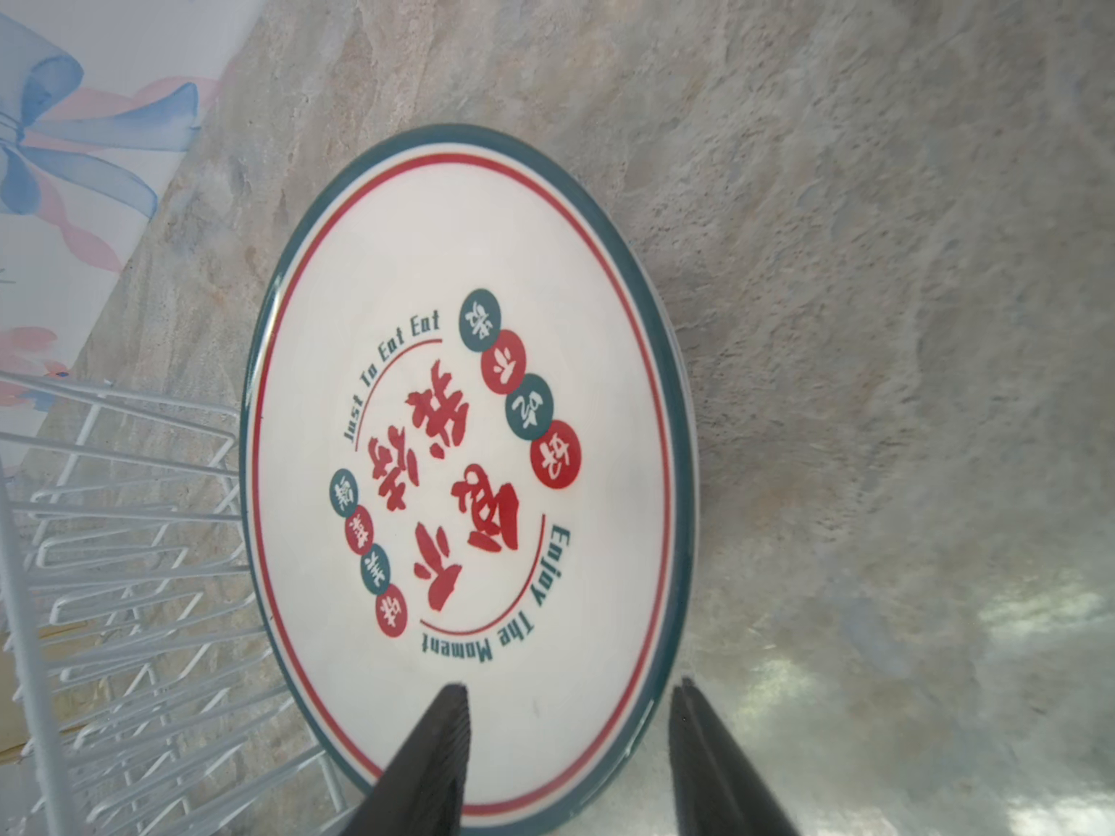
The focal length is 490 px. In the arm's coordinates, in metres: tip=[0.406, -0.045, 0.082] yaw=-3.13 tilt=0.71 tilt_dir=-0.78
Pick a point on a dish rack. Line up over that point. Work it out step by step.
Dish rack: pixel (159, 668)
Where the gripper would land: (624, 656)
Offset right in the picture ≈ -0.393 m
Offset up in the picture ≈ -0.103 m
Picture right, in the arm's axes = (cos(yaw), sin(yaw)) = (cos(-3.13), sin(-3.13)) = (-1.000, -0.012)
Picture up, in the arm's axes = (-sin(yaw), cos(yaw)) = (0.012, -1.000)
Move = offset right × picture right + offset up × picture up = -0.393 × (-1.000, -0.012) + (-0.103) × (0.012, -1.000) = (0.392, 0.108) m
Goal = tip + move = (0.406, -0.045) + (0.392, 0.108) = (0.798, 0.063) m
Distance to move = √(0.392² + 0.108²) = 0.407 m
Lined up to begin with (within 0.02 m)? 0.407 ≥ 0.02, so no
